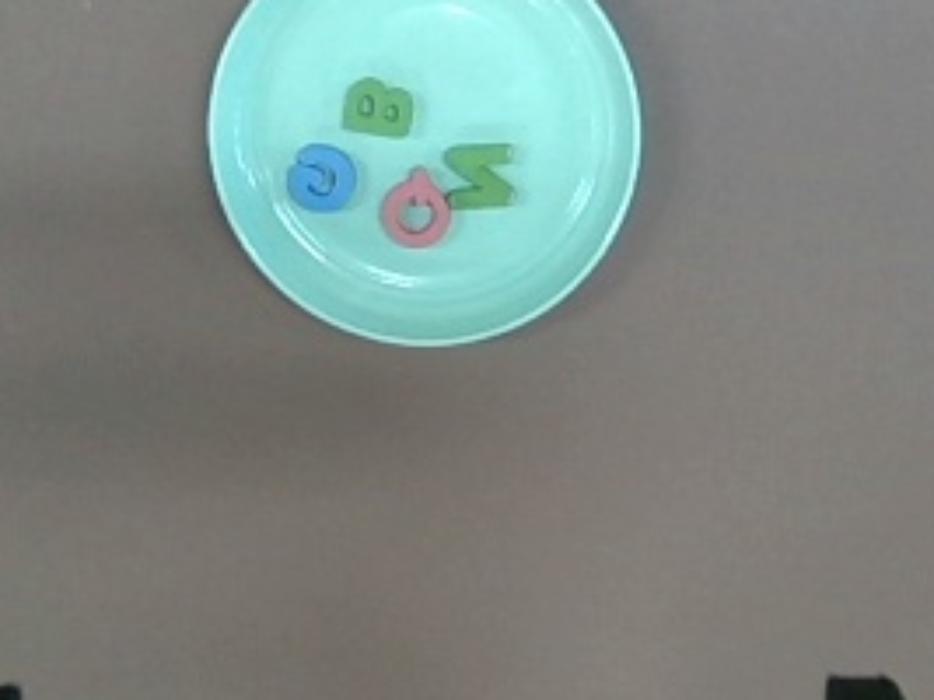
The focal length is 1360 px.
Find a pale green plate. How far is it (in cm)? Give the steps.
Position in the image: (425, 99)
Edges: (211, 131), (638, 131)
Size in the image = 638 - 211 = 427 px
Real size ≈ 19.7 cm
Depth = focal length × real size / size in the image = 1360 × 19.7 / 427 = 62.7 cm
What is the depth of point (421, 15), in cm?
63.3
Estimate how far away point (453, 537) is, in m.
0.682
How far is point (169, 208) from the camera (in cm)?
65.7
